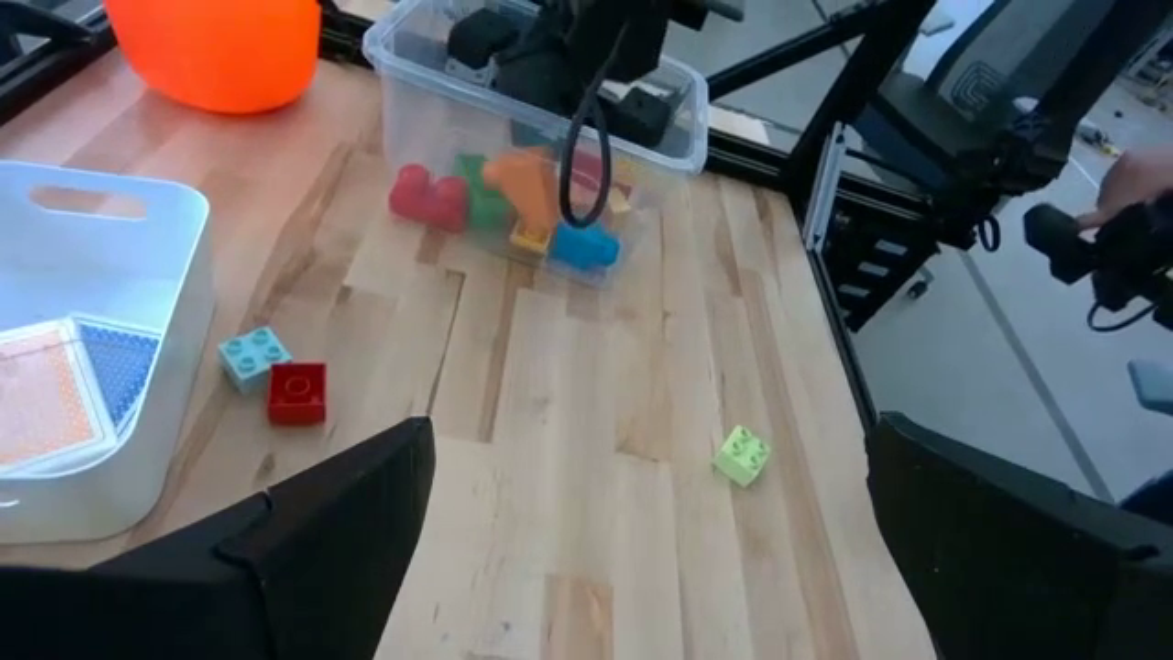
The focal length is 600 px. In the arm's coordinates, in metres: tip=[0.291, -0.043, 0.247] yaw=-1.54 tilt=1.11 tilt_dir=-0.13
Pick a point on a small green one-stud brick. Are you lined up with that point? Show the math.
Small green one-stud brick: pixel (743, 455)
Spot straight below the gripper: below the image
Offset right in the image ≈ 0.181 m
Offset up in the image ≈ 0.167 m
Image right, in the arm's axes = (cos(yaw), sin(yaw)) = (cos(-1.54), sin(-1.54)) = (0.031, -1.000)
Image up, in the arm's axes = (-sin(yaw), cos(yaw)) = (1.000, 0.031)
Move = offset right × image right + offset up × image up = 0.181 × (0.031, -1.000) + 0.167 × (1.000, 0.031) = (0.173, -0.176) m
Target = tip + move = (0.291, -0.043) + (0.173, -0.176) = (0.464, -0.219) m
Distance to move = √(0.173² + (-0.176)²) = 0.247 m
Lined up (within 0.02 m)? 0.247 ≥ 0.02, so no
